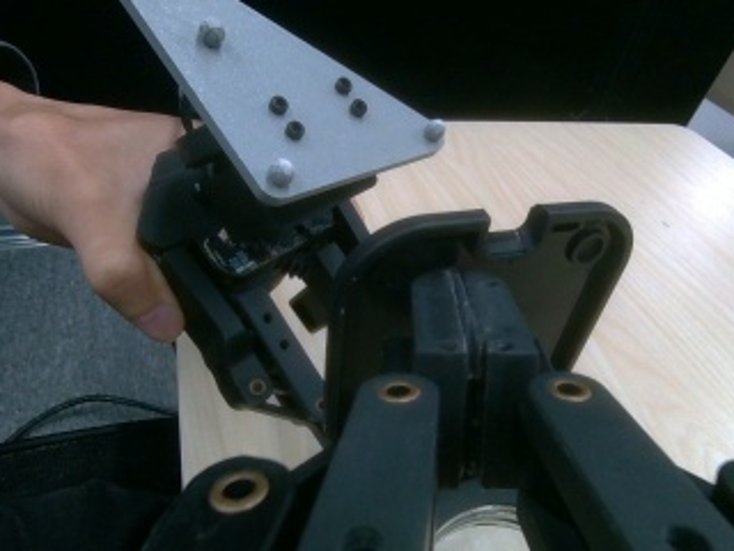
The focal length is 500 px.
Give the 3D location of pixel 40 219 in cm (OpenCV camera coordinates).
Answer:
(-9.6, -1.7, 15.5)

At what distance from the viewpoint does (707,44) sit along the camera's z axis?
1045 mm

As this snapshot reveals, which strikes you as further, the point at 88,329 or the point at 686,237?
the point at 88,329

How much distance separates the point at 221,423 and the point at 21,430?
2.850ft

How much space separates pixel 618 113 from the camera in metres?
1.13

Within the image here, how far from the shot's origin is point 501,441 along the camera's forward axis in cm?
7.6

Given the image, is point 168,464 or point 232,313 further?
point 168,464

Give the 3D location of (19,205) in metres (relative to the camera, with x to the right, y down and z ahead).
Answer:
(-0.104, -0.021, 0.157)

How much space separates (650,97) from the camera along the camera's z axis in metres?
1.11

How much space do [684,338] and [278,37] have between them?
0.31 metres

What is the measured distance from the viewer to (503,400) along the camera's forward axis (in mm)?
74

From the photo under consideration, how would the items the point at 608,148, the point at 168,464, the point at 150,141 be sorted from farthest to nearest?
the point at 608,148, the point at 168,464, the point at 150,141

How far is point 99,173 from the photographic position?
5.88 inches

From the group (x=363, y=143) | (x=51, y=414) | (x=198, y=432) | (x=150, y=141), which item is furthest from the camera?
(x=51, y=414)

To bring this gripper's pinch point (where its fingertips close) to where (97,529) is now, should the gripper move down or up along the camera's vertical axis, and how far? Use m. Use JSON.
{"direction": "down", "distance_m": 0.140}

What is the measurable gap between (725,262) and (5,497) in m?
0.56

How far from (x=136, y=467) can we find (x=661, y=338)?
38.6 cm

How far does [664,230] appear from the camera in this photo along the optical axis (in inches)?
15.73

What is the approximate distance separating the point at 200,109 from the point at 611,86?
119.7 cm

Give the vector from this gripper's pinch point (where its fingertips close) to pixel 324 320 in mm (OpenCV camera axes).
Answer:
(-35, 12, 93)

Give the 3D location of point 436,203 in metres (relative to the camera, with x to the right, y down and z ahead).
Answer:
(0.056, -0.057, 0.391)

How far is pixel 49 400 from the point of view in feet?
3.12

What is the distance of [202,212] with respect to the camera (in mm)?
146

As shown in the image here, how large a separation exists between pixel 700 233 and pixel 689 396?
0.20 meters

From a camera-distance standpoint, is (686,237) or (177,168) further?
(686,237)

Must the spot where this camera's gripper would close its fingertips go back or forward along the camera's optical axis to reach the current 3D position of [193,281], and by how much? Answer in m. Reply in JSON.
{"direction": "forward", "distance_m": 0.035}

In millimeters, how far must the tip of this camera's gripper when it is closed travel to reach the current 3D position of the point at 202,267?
77
